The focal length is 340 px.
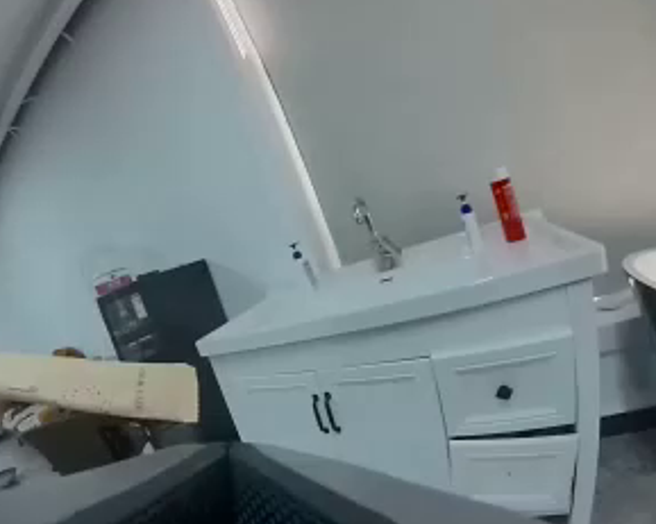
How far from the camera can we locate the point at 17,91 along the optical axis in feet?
5.128

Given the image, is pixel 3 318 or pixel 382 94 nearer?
pixel 382 94

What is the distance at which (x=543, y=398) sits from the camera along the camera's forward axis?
691mm

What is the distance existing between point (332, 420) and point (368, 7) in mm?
1446

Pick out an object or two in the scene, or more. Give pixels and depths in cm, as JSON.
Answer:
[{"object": "box", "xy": [71, 386], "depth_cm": 17.2}, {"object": "counter", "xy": [421, 305], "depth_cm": 75.2}]

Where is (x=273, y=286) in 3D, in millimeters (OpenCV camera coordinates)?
(-223, 105, 1419)

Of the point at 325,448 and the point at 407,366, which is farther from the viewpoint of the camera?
the point at 325,448

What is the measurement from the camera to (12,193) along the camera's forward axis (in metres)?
2.047

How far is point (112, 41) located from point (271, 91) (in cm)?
98.4

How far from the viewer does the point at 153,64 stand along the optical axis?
4.487 feet

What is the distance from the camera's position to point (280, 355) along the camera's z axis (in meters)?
0.899

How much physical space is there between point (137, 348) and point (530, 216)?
156.2cm

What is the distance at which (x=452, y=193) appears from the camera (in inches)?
50.13

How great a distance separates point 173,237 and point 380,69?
1.177m

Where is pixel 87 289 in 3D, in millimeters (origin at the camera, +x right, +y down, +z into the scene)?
(-1571, 183, 1898)

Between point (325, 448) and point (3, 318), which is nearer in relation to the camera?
point (325, 448)

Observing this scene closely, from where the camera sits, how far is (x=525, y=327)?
0.690 meters

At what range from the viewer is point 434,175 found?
1278 mm
